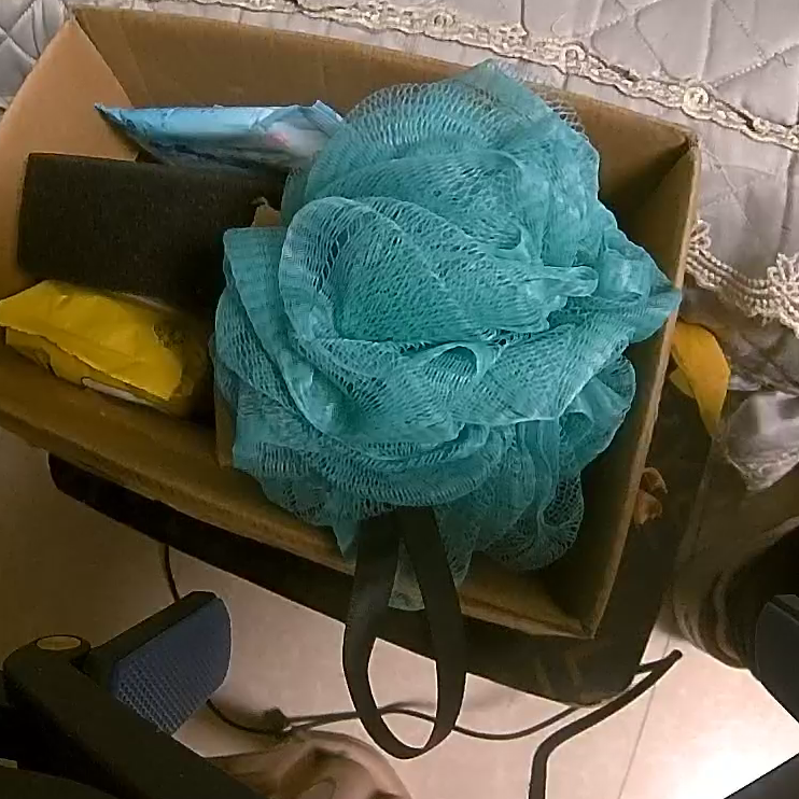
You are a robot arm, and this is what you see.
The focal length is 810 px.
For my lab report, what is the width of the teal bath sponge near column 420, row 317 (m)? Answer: The teal bath sponge near column 420, row 317 has a width of 0.108 m.
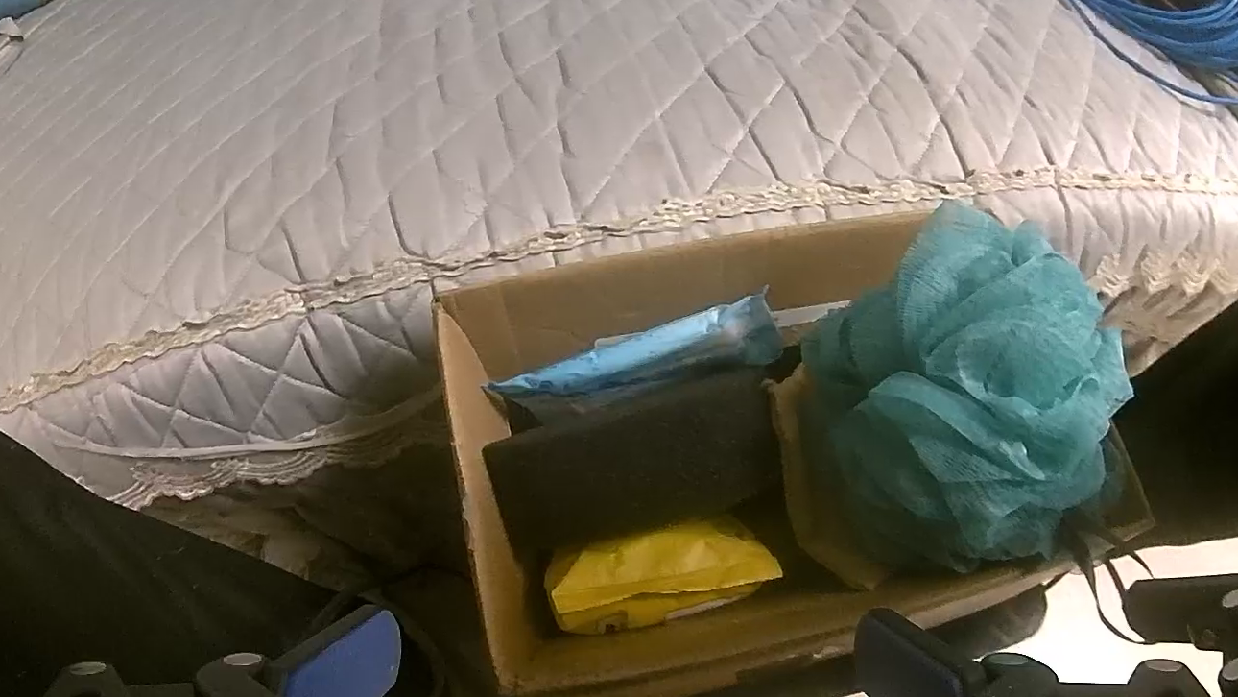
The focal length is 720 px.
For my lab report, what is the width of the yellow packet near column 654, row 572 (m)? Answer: The yellow packet near column 654, row 572 has a width of 0.033 m.
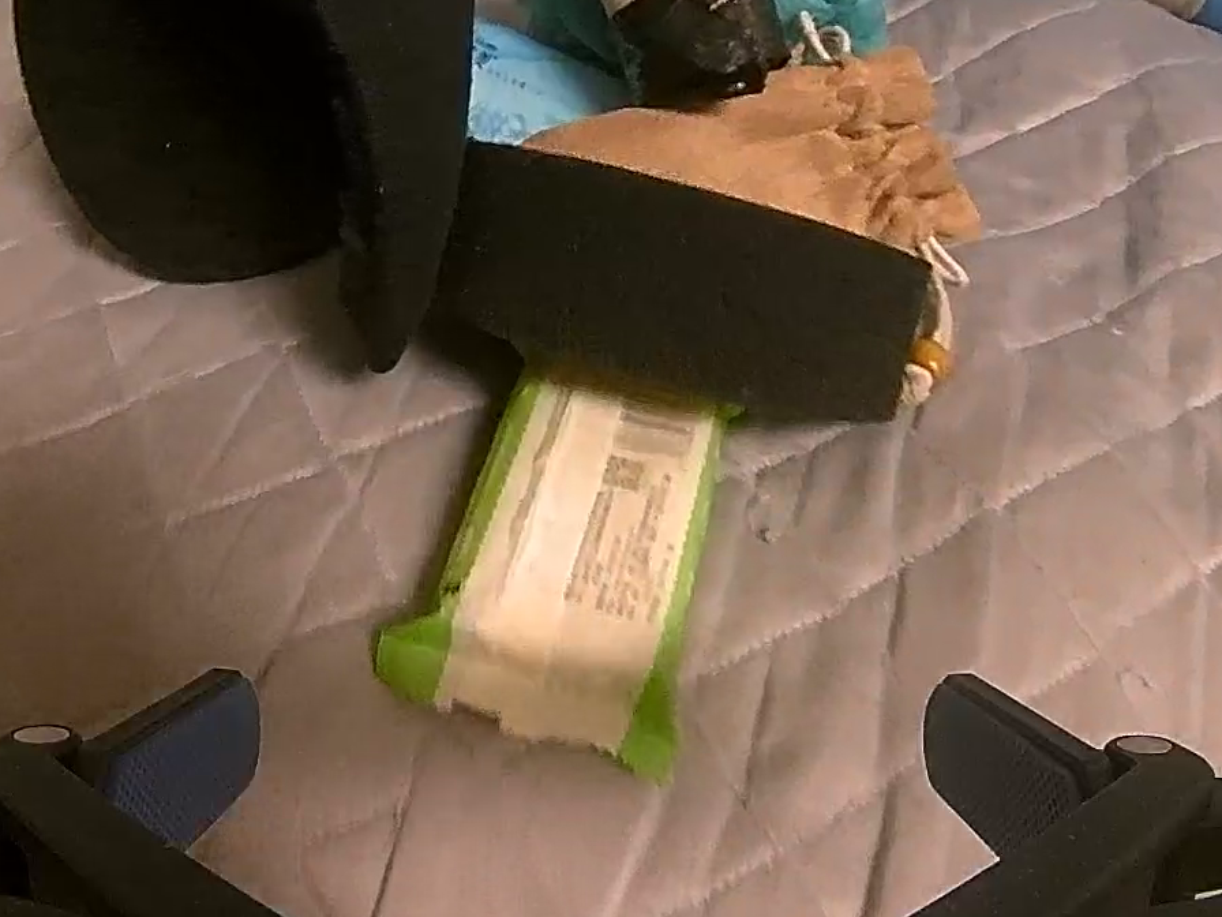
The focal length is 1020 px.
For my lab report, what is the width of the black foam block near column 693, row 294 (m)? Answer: The black foam block near column 693, row 294 has a width of 0.045 m.
